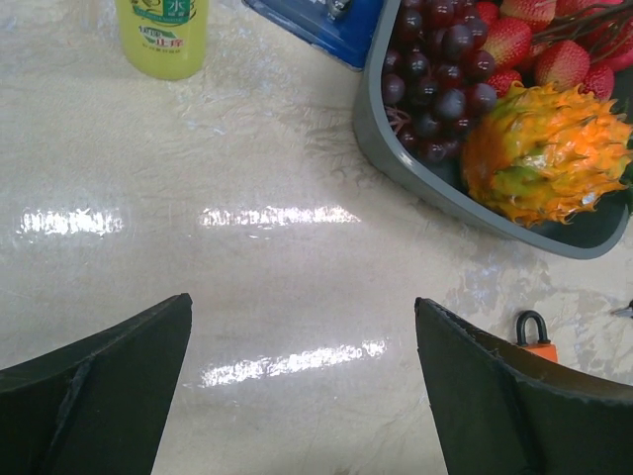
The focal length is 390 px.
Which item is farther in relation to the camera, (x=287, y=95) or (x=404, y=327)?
(x=404, y=327)

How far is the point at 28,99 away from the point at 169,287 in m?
0.135

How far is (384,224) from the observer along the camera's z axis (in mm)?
300

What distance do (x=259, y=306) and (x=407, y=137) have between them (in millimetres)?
159

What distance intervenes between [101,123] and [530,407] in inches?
10.19

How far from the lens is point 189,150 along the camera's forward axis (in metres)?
0.250

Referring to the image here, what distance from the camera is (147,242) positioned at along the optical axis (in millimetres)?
239

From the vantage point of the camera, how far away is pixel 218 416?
24.9 centimetres

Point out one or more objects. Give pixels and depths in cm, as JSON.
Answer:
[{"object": "blue pack", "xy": [316, 25], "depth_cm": 28.5}, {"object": "yellow bottle", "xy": [163, 36], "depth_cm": 20.1}]

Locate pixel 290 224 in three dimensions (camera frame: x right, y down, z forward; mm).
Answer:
(-23, -12, 273)

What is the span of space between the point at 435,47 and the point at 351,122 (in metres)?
0.076

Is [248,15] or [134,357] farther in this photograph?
[248,15]

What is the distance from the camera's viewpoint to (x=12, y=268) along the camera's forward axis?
213mm

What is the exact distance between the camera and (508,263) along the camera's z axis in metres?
0.344

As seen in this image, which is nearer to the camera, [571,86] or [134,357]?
[134,357]

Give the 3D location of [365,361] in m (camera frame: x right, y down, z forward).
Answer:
(0.032, 0.090, 0.288)

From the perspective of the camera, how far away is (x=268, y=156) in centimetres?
26.9

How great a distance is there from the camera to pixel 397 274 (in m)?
0.302
